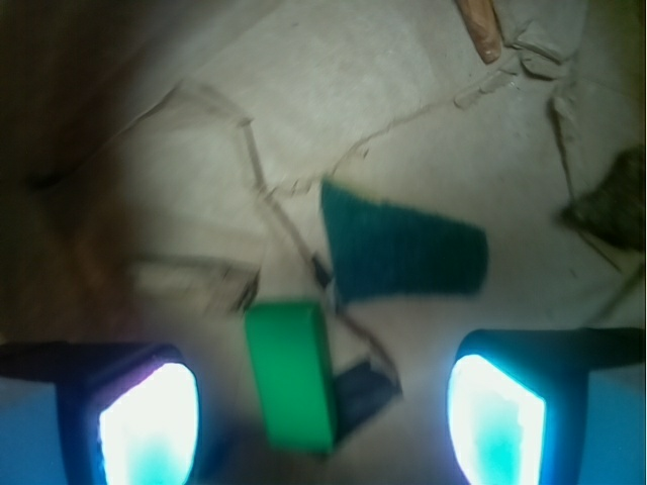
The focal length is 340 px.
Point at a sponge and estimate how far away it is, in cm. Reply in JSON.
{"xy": [405, 253], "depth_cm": 10.6}
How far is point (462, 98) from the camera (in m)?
0.115
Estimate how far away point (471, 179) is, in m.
0.121
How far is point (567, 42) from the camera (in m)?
0.103
